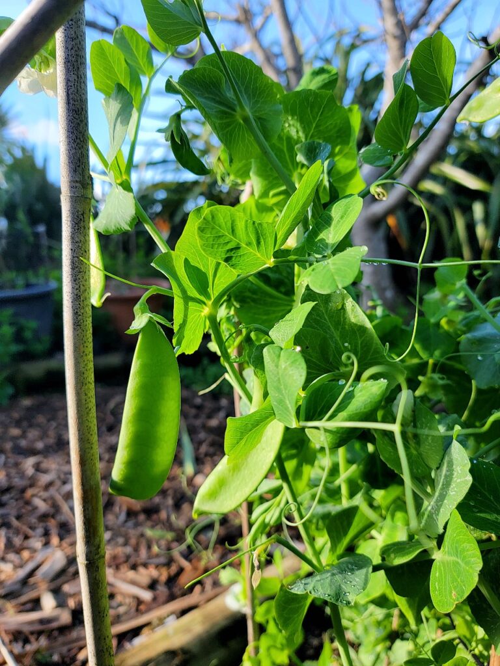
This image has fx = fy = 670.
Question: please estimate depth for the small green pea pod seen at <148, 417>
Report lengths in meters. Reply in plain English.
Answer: Looks like 0.29 m.

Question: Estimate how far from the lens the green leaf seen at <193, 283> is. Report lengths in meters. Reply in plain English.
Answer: It's roughly 0.28 m from the lens.

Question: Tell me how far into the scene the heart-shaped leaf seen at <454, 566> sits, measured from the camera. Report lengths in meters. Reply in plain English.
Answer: 0.25 m from the camera.

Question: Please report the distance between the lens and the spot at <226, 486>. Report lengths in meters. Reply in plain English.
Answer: Somewhere near 0.28 m.

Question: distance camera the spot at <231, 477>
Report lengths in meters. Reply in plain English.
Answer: It's 0.28 m away.

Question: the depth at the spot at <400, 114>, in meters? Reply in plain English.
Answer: It's about 0.29 m away.

